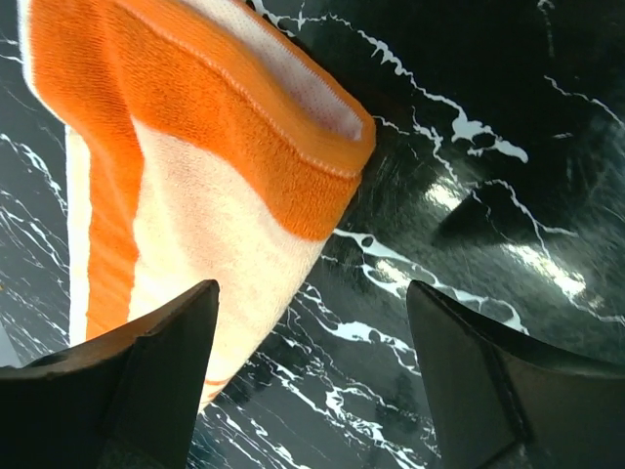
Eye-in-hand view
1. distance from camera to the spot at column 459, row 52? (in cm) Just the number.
11.7
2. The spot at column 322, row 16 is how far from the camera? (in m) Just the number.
0.131
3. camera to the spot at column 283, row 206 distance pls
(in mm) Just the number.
160
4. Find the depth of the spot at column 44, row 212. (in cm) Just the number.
33.6
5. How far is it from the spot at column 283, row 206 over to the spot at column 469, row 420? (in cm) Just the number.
10.3
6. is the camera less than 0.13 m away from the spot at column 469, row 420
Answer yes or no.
Yes
